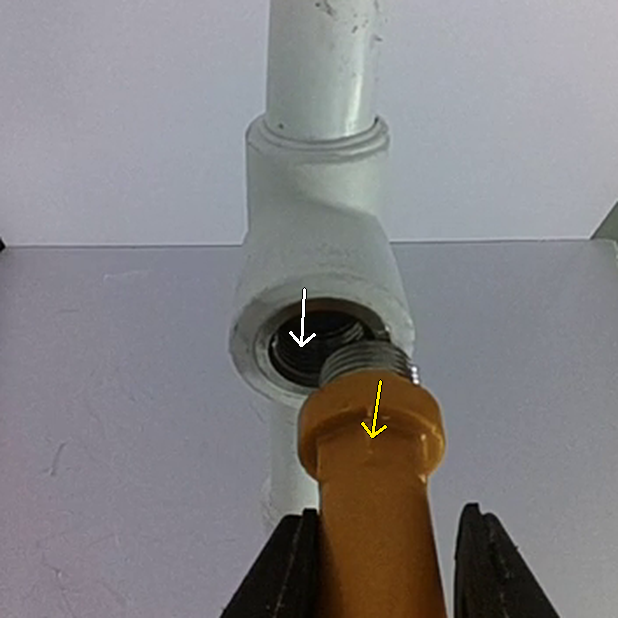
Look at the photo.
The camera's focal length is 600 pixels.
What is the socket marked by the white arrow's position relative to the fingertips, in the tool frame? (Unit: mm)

19 millimetres left, 15 millimetres up and 35 millimetres forward

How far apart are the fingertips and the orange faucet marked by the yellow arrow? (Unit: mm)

18 millimetres

